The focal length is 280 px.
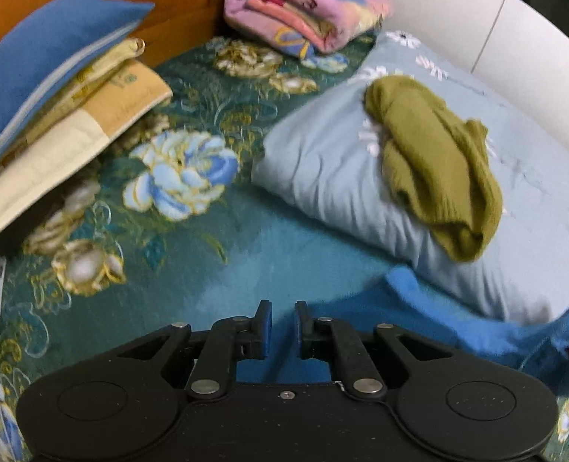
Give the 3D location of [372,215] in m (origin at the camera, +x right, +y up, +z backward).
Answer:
(0.109, 0.019, -0.332)

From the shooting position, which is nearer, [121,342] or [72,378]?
[72,378]

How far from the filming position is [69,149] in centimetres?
30.0

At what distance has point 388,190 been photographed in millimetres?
338

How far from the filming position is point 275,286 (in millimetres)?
334

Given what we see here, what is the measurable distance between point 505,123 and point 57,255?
1.17 metres

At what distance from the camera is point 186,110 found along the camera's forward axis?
19.62 inches

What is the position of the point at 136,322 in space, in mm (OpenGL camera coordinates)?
(-176, -107, -285)

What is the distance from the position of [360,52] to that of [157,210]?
0.83 m

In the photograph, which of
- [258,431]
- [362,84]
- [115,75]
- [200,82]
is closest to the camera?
[258,431]

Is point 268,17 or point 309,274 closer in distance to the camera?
point 309,274

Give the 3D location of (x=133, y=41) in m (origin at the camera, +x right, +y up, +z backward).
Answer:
(-0.255, 0.323, -0.338)

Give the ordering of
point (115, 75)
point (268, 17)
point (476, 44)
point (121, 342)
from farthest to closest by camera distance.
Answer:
point (476, 44)
point (268, 17)
point (115, 75)
point (121, 342)

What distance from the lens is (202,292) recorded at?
318 millimetres

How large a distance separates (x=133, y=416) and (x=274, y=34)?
85.3 cm

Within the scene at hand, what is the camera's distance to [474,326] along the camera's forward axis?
0.911 feet

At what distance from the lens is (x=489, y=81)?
1027mm

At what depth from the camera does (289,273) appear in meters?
0.34

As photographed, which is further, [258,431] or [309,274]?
[309,274]

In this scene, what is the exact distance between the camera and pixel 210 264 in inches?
13.38

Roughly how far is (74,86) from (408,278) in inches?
21.25

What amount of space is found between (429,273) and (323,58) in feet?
2.22

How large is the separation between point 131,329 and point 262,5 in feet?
2.81
